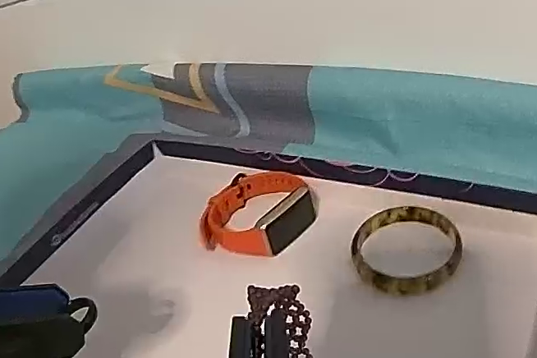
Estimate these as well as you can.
- the orange-strapped watch breadth: 2.7 inches
- depth of the orange-strapped watch: 11.5 inches
